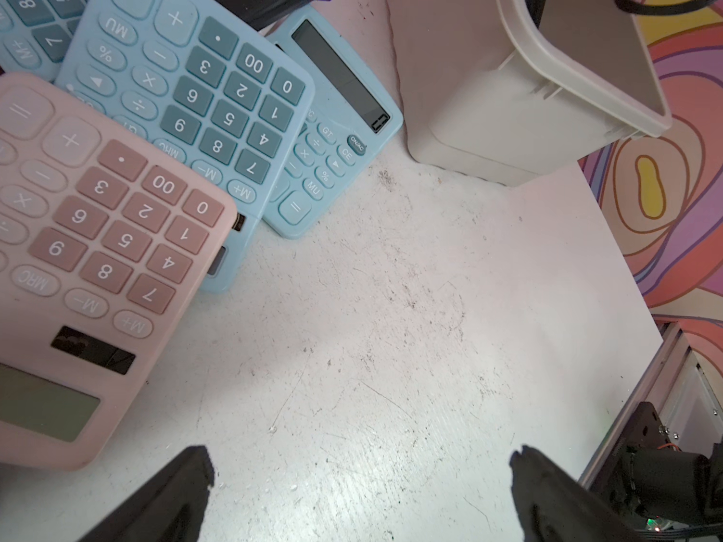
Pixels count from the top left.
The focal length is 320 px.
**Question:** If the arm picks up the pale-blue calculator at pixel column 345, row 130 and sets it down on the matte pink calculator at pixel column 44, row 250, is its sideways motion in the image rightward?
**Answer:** no

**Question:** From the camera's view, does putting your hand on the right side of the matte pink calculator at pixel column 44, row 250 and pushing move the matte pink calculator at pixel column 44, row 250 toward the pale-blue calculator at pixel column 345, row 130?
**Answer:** no

